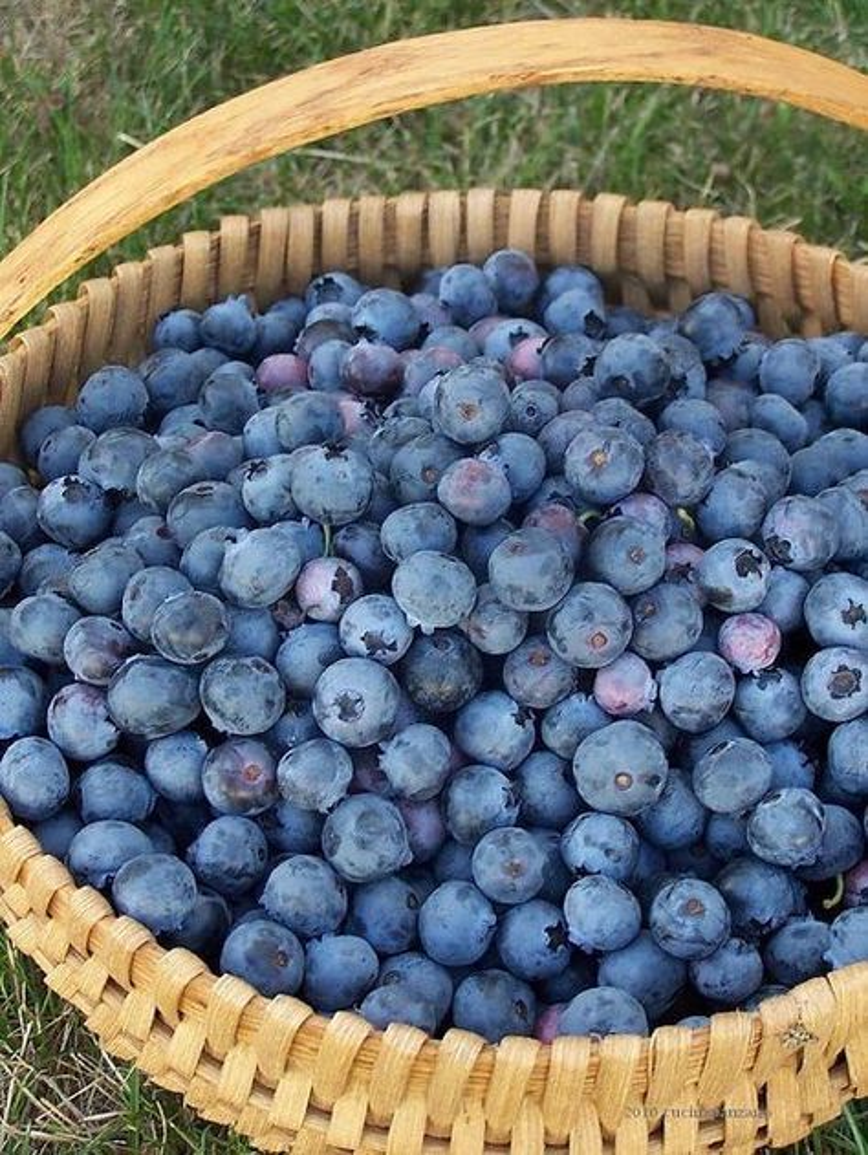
Operator: Does a 3 cm opening suffice to grasp the reddish unripe blueberry at (625, 687) across its width? Yes or no?
Robot: yes
Operator: Does a 3 cm opening suffice to grasp the blueberry at (621, 769) across its width? Yes or no?
Robot: yes
Operator: Q: distance between the blueberry at (621, 769) and the reddish unripe blueberry at (625, 687) in cm? Leave out the unit.
Robot: 1.7
Operator: please estimate depth for the blueberry at (621, 769)
[cm] Leave out the unit.
Robot: 44.1
